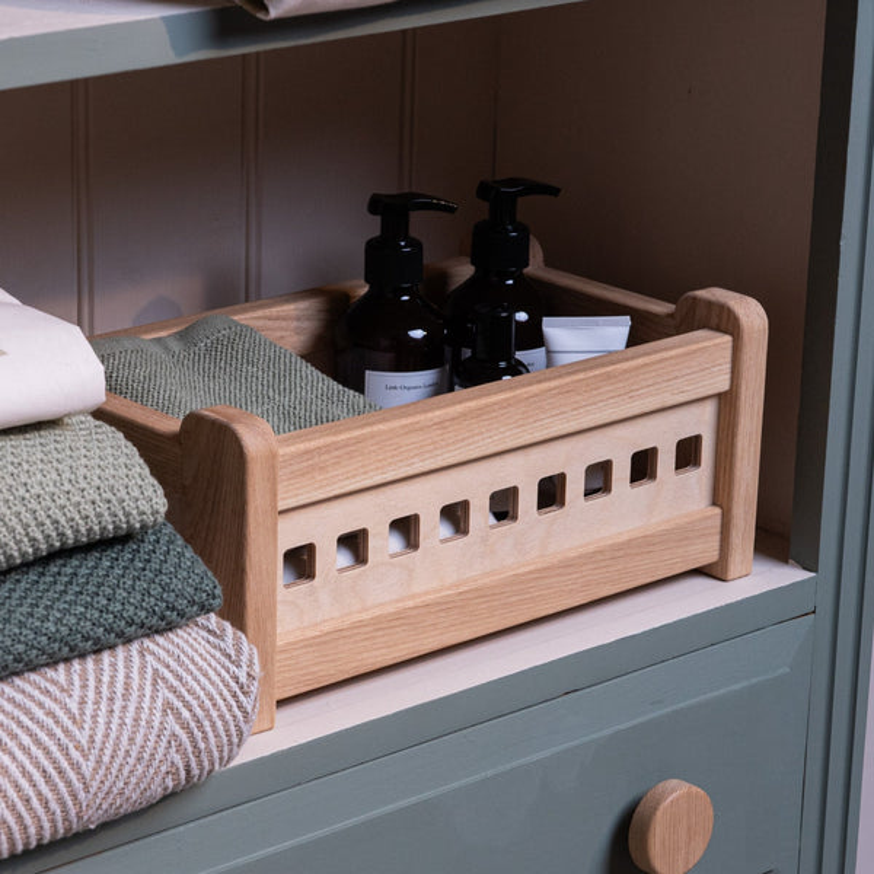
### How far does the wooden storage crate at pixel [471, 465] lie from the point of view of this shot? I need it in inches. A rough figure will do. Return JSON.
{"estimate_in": 46}

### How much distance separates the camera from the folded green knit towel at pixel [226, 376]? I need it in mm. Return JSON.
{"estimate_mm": 1245}

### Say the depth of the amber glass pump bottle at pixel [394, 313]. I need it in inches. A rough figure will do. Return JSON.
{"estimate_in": 51}

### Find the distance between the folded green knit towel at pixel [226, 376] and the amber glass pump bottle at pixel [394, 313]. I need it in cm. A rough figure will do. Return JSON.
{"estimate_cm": 11}

